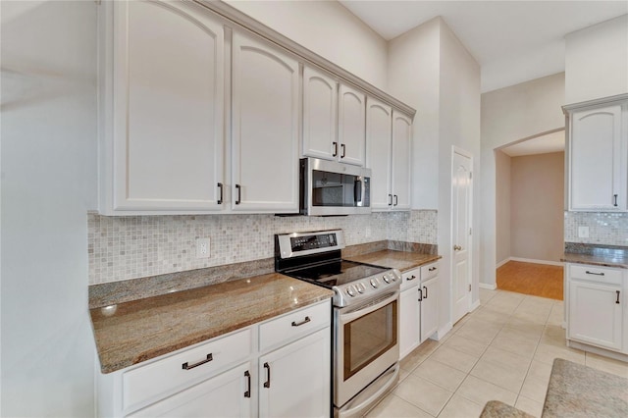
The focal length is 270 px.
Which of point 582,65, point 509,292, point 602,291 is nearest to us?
point 602,291

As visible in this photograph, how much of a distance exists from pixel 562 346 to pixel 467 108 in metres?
2.91

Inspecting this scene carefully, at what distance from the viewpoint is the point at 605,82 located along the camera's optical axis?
9.52 feet

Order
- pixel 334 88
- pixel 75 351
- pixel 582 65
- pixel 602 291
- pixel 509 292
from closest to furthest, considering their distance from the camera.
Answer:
1. pixel 75 351
2. pixel 334 88
3. pixel 602 291
4. pixel 582 65
5. pixel 509 292

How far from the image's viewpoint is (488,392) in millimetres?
2135

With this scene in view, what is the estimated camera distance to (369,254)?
300 centimetres

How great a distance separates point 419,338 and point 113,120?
111 inches

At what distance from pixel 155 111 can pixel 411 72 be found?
2.91m

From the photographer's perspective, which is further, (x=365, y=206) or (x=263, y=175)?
(x=365, y=206)

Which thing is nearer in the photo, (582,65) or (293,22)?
(293,22)

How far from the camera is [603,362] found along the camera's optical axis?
101 inches

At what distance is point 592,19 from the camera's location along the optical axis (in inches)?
114

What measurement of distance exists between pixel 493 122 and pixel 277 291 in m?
4.87

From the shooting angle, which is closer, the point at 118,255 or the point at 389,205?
the point at 118,255

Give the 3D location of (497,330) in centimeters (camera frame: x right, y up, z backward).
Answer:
(214, -141, -320)

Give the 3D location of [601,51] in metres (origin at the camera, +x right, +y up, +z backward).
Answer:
(3.10, 1.70, -2.96)

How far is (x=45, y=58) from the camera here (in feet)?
4.15

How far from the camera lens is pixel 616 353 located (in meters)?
2.60

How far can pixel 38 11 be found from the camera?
125 cm

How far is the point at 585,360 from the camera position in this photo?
2.59 metres

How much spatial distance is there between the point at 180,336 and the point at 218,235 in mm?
803

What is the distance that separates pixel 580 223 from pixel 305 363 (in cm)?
360

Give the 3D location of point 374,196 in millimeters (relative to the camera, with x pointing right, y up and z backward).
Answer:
(581, 118, -2635)
